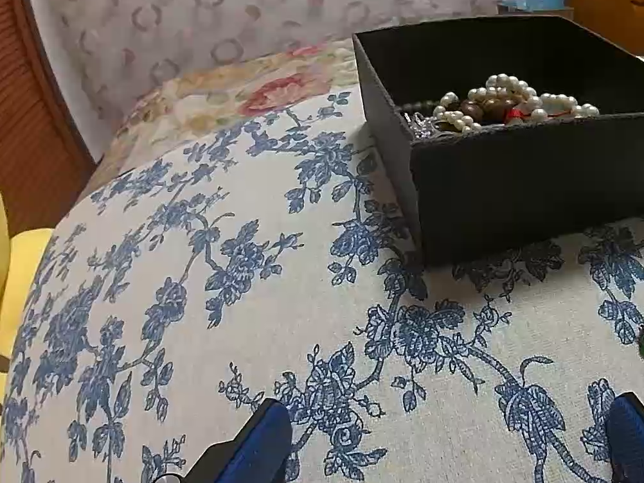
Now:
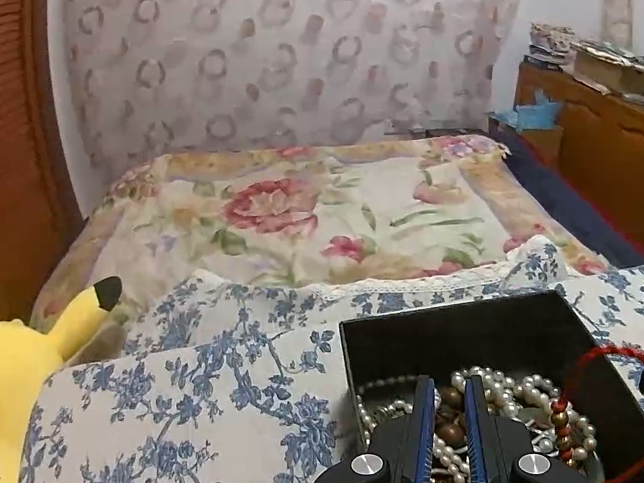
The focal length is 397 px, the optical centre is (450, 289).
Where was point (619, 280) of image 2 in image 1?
hidden
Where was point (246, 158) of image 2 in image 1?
[256, 65]
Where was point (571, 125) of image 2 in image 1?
[580, 4]
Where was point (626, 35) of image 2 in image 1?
out of view
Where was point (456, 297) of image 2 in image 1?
hidden
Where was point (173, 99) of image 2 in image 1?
[173, 35]
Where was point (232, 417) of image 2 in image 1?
[247, 163]
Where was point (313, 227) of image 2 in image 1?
hidden
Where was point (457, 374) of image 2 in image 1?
[474, 89]
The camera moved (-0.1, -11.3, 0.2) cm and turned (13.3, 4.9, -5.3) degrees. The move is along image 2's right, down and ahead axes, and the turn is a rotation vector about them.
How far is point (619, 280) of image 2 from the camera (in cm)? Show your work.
Match in image 1: hidden, so can't triangulate
Depth by eye: about 34.0 cm
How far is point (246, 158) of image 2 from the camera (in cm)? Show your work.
Match in image 1: (256, 65)
Lens distortion: too large to triangulate
Depth by eye: about 109.2 cm
